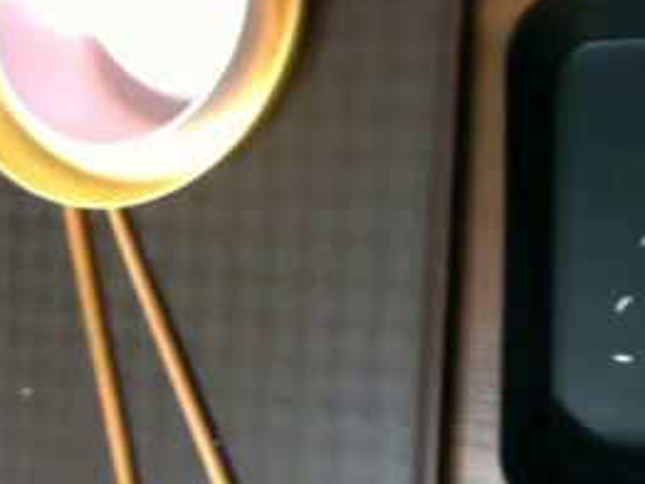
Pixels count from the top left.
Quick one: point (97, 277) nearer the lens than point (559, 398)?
no
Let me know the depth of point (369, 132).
Roughly 13.4 inches.
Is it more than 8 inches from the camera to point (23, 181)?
yes
